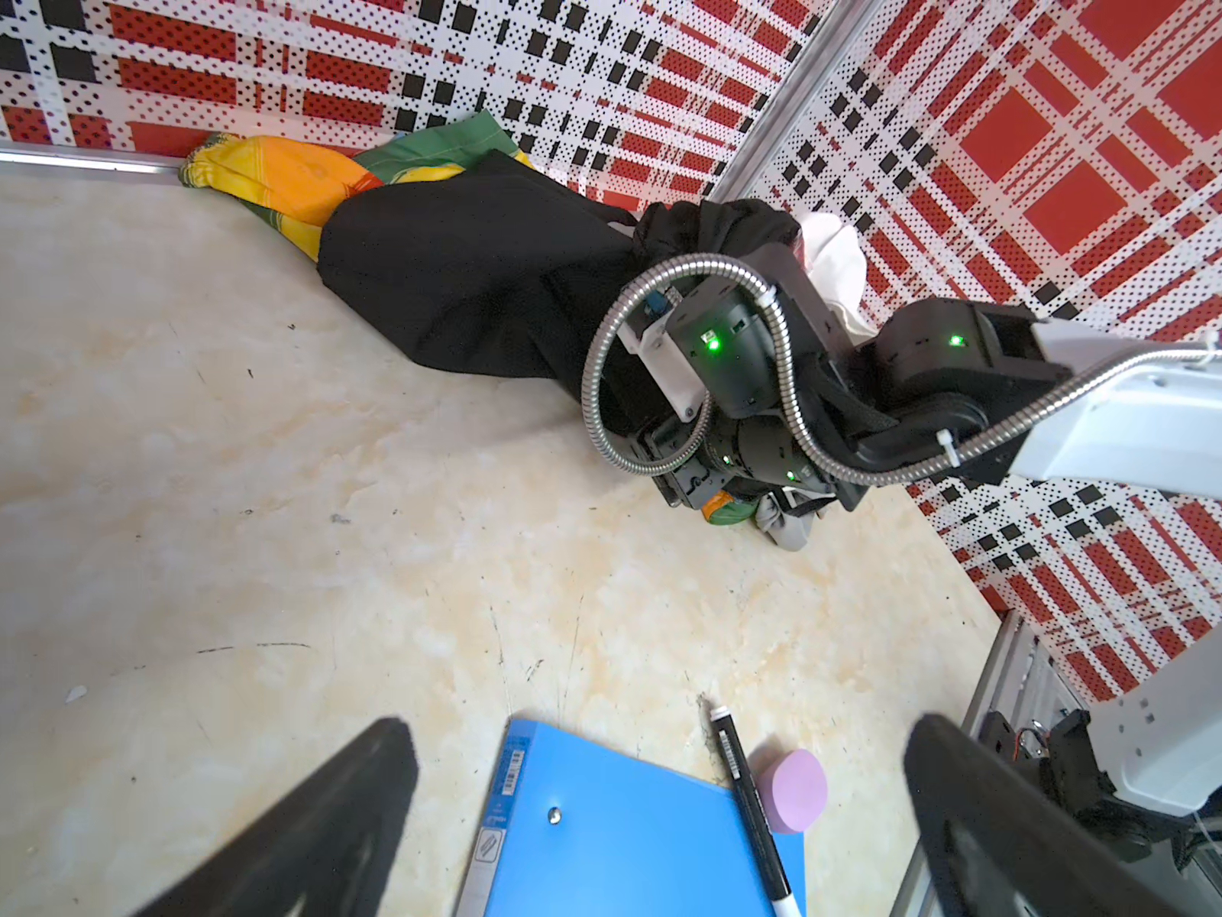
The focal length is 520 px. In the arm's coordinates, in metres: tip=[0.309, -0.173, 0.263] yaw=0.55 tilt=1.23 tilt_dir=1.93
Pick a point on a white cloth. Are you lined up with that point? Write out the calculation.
White cloth: at (835, 262)
Going straight down, the gripper lands at: (419, 871)
Offset right in the image ≈ 0.205 m
Offset up in the image ≈ 0.390 m
Image right, in the arm's axes = (cos(yaw), sin(yaw)) = (cos(0.55), sin(0.55)) = (0.853, 0.523)
Image up, in the arm's axes = (-sin(yaw), cos(yaw)) = (-0.523, 0.853)
Move = offset right · image right + offset up · image up = 0.205 · (0.853, 0.523) + 0.390 · (-0.523, 0.853) = (-0.029, 0.440) m
Target = tip + move = (0.309, -0.173) + (-0.029, 0.440) = (0.280, 0.267) m
Distance to move = √((-0.029)² + 0.440²) = 0.441 m
Lined up (within 0.02 m)? 0.441 ≥ 0.02, so no
